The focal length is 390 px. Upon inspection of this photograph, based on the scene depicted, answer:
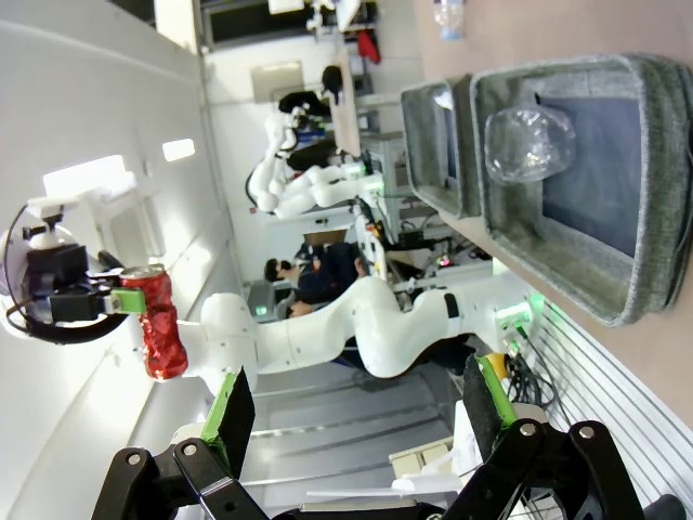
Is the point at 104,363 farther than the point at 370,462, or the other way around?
the point at 370,462

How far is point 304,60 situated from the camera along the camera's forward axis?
5.205 metres

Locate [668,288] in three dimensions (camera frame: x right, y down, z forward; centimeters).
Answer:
(27.5, 1.5, 25.6)

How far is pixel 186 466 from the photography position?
0.088 metres

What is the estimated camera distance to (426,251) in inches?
98.44

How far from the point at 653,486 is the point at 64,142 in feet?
9.714

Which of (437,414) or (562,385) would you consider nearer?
(562,385)

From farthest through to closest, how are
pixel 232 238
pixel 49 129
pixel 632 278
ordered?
pixel 232 238 > pixel 49 129 > pixel 632 278

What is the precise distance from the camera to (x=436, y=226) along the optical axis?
227.7cm

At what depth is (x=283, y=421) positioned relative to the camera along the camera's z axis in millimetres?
4086

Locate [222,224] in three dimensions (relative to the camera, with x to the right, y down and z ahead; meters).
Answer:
(-1.768, -0.668, 5.493)

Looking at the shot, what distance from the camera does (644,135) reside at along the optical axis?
204 mm

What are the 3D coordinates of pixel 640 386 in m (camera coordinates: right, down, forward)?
(0.455, 0.177, 0.471)

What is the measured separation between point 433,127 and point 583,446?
80.1cm

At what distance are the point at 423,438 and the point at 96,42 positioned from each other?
468.6 centimetres

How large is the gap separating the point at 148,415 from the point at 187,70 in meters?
4.350

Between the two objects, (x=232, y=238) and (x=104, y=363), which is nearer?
(x=104, y=363)

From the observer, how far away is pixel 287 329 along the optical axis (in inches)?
32.02

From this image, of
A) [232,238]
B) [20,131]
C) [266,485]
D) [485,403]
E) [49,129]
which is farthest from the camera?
[232,238]

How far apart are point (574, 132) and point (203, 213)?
15.610 ft

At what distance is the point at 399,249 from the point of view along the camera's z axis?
2.285 metres

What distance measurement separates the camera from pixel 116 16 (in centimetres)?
254.2

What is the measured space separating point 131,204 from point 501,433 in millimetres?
3184
